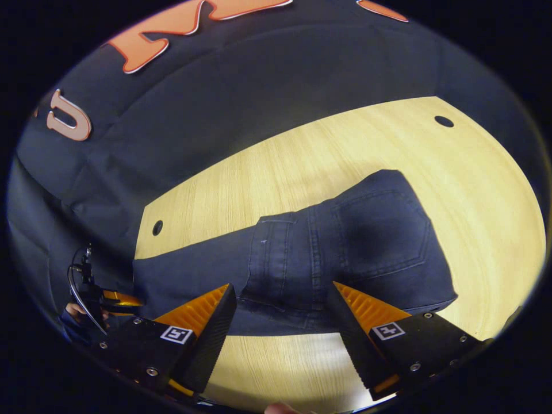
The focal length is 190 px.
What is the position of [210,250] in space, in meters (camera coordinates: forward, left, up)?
(0.292, 0.113, -0.084)

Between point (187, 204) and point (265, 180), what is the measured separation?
0.668 ft

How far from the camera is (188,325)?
0.249 feet

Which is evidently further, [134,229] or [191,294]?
[134,229]

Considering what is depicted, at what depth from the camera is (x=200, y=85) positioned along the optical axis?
0.774ft

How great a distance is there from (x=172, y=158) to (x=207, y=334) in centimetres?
43.9

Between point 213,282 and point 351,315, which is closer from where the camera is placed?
point 351,315

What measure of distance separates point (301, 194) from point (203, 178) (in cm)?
26.2

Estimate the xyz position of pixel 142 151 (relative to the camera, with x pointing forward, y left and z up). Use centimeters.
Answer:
(33.7, 32.0, 15.4)

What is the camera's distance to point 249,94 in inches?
10.97

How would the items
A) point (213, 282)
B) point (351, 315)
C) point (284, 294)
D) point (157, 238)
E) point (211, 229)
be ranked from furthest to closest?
1. point (157, 238)
2. point (211, 229)
3. point (213, 282)
4. point (284, 294)
5. point (351, 315)

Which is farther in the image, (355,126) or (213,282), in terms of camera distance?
(355,126)

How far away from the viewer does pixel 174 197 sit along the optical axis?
44.3 cm

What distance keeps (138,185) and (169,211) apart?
0.175m

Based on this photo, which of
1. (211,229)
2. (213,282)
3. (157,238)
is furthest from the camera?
(157,238)

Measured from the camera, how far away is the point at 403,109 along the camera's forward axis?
309mm

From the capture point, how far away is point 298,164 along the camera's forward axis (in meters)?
0.333

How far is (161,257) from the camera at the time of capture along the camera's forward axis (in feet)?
1.113

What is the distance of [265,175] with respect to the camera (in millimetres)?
347

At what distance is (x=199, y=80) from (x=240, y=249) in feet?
1.104

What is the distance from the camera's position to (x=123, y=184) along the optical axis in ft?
1.389

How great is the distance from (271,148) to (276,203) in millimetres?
164

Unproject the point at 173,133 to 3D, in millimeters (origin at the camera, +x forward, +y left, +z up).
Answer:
(321, 220, 181)
